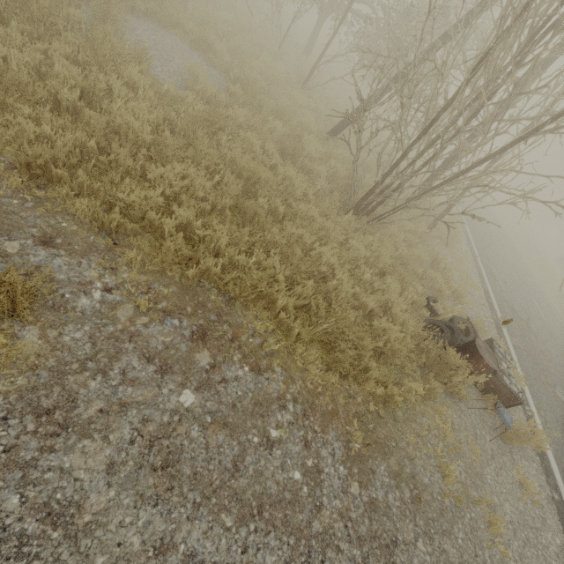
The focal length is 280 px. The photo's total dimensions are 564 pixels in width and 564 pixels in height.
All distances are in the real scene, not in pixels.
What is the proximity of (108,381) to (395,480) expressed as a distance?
3.55 metres

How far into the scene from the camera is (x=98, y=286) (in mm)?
2959

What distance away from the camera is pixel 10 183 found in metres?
3.00

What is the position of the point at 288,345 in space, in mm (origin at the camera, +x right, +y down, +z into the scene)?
(92, 893, 3943)

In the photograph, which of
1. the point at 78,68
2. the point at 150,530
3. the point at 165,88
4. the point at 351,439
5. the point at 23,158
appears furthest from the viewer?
the point at 165,88

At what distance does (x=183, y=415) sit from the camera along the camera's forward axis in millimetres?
2730

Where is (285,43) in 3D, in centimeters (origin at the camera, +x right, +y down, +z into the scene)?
(14, -1113, 1316)

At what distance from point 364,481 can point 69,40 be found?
766 centimetres

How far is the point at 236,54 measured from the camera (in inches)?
365

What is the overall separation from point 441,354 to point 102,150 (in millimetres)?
6171

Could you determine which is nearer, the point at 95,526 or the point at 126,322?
the point at 95,526

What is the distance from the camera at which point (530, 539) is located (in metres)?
4.18

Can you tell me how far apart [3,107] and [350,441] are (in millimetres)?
5955

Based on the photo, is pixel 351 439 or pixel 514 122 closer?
pixel 351 439

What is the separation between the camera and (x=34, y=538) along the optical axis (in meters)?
1.84

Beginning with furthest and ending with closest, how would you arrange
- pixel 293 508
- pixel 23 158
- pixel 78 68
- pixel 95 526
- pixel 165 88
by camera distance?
1. pixel 165 88
2. pixel 78 68
3. pixel 23 158
4. pixel 293 508
5. pixel 95 526

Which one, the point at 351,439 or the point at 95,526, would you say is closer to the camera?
the point at 95,526

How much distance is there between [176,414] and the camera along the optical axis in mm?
2701

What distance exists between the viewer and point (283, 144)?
6.72m

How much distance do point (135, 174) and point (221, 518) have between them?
4.29 meters

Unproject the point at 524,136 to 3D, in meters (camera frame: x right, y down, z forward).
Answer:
(4.31, -2.59, 5.01)

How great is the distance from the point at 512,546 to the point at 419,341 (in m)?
2.96

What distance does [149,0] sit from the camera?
307 inches
